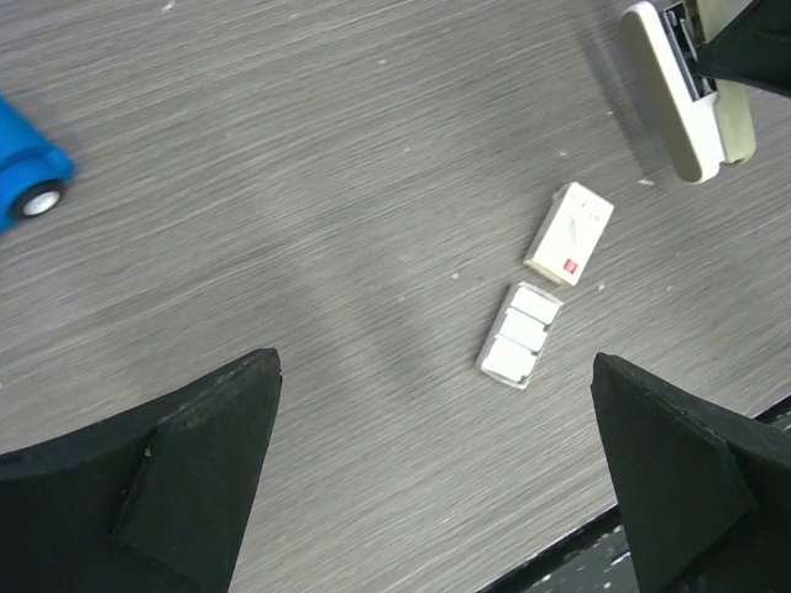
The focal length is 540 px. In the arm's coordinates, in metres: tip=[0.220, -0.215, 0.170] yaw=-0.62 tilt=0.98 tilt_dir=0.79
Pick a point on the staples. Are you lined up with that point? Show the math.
Staples: pixel (519, 335)
Where the gripper would land if it went straight down: (367, 354)
Error right in the picture ≈ 0.084 m
Error up in the picture ≈ 0.011 m
Picture right, in the arm's axes = (cos(yaw), sin(yaw)) = (cos(-0.62), sin(-0.62)) = (0.814, -0.581)
Picture up, in the arm's axes = (-sin(yaw), cos(yaw)) = (0.581, 0.814)
Move = error right × picture right + error up × picture up = 0.084 × (0.814, -0.581) + 0.011 × (0.581, 0.814) = (0.075, -0.040) m
Target = tip + move = (0.220, -0.215) + (0.075, -0.040) = (0.295, -0.255) m
Distance to move = √(0.075² + (-0.040)²) = 0.085 m
Lined up (within 0.02 m)? 0.085 ≥ 0.02, so no
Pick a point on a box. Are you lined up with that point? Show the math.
Box: pixel (569, 234)
Where the gripper would land if it went straight down: (367, 354)
Error right in the picture ≈ 0.114 m
Error up in the picture ≈ 0.071 m
Picture right, in the arm's axes = (cos(yaw), sin(yaw)) = (cos(-0.62), sin(-0.62)) = (0.814, -0.581)
Picture up, in the arm's axes = (-sin(yaw), cos(yaw)) = (0.581, 0.814)
Move = error right × picture right + error up × picture up = 0.114 × (0.814, -0.581) + 0.071 × (0.581, 0.814) = (0.134, -0.008) m
Target = tip + move = (0.220, -0.215) + (0.134, -0.008) = (0.354, -0.223) m
Distance to move = √(0.134² + (-0.008)²) = 0.134 m
Lined up (within 0.02 m)? 0.134 ≥ 0.02, so no
